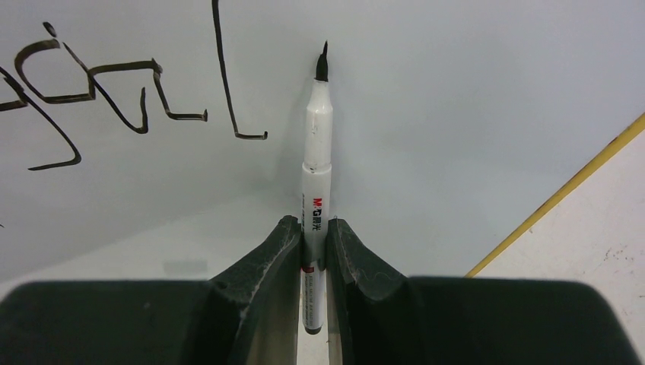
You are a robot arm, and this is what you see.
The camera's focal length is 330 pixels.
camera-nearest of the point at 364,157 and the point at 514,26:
the point at 514,26
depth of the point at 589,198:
305 mm
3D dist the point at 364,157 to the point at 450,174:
40 mm
